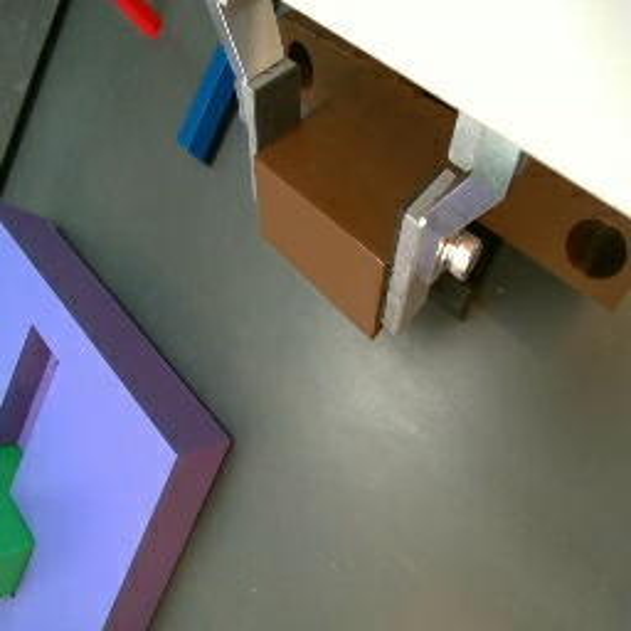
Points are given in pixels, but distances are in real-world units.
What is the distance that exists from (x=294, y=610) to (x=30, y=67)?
15.74 inches

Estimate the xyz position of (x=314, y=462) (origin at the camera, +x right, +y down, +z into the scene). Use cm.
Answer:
(0.4, 6.3, 22.5)

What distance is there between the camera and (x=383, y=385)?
0.213 meters

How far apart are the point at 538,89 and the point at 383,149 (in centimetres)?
9.8

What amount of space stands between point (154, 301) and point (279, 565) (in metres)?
0.161

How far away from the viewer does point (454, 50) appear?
0.068m

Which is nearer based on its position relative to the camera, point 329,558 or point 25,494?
point 329,558

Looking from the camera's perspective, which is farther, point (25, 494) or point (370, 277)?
point (25, 494)

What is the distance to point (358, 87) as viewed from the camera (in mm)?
179

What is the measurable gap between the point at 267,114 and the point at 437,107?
0.076 m

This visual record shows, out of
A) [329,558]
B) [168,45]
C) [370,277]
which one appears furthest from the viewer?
[168,45]

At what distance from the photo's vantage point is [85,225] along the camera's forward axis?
31.5cm

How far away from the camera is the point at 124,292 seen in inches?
11.53

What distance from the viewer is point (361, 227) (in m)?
0.134

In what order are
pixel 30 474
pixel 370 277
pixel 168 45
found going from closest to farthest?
pixel 370 277 < pixel 30 474 < pixel 168 45

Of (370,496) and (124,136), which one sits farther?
(124,136)

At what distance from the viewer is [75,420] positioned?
0.227m

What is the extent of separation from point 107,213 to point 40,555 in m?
0.187

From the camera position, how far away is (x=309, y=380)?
0.753 feet

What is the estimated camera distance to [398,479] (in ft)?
0.676

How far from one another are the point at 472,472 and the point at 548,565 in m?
0.043

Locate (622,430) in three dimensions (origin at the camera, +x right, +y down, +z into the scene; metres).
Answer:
(0.140, 0.037, 0.170)

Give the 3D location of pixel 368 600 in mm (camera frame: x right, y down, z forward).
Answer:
(33, 114, 207)
